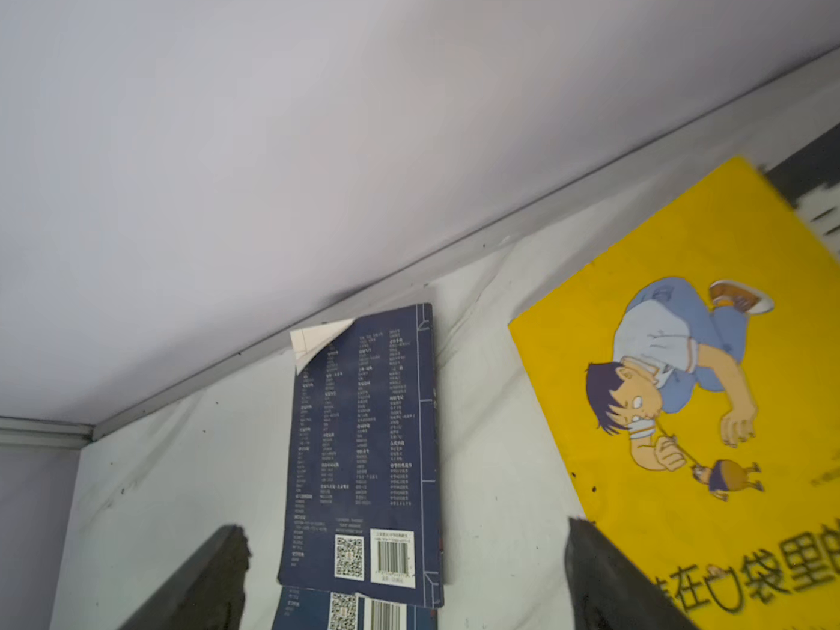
Prompt: After a horizontal flip of the picture, which one should I tell a viewer is the rightmost, the dark book at pixel 364,537 or the yellow cartoon book at pixel 768,441? Format: JSON
Response: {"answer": "the dark book"}

Prompt: If the yellow cartoon book at pixel 768,441 were pushed a little toward the left edge of the frame, would it get farther from the centre? Format: JSON
Response: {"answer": "no"}

Prompt: At a constant speed, which of the dark book at pixel 364,537 or the yellow cartoon book at pixel 768,441 would the camera reach later if heading straight for it? Format: JSON
Response: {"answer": "the dark book"}

